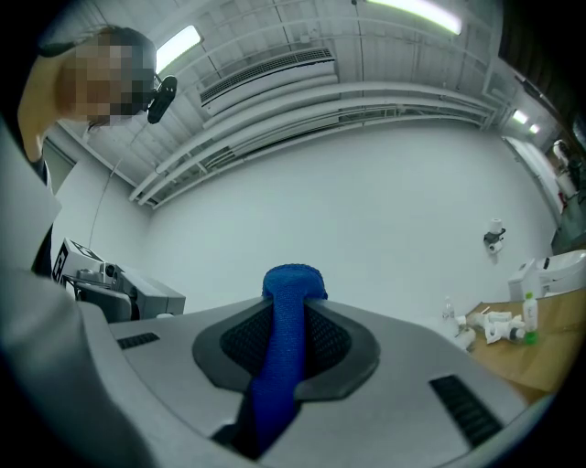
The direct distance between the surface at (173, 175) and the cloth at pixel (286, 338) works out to 213.2 cm.
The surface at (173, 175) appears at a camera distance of 138.5 cm.
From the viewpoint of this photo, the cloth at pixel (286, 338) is 8.2 cm away.
